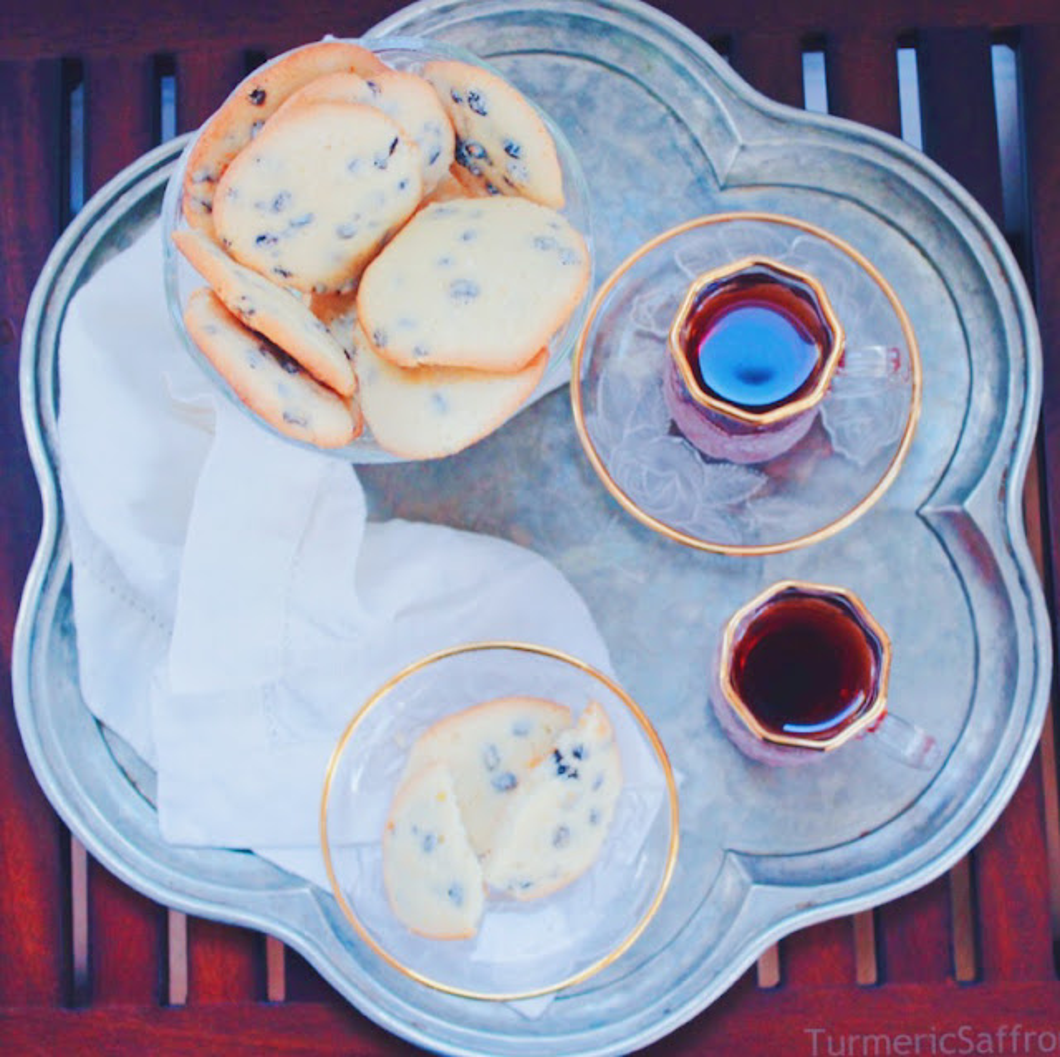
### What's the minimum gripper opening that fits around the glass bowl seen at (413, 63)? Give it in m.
0.132

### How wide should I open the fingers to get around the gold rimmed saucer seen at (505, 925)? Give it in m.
0.114

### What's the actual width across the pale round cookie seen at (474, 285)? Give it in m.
0.068

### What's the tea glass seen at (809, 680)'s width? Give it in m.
0.079

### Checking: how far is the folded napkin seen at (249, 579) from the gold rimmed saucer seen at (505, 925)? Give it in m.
0.136

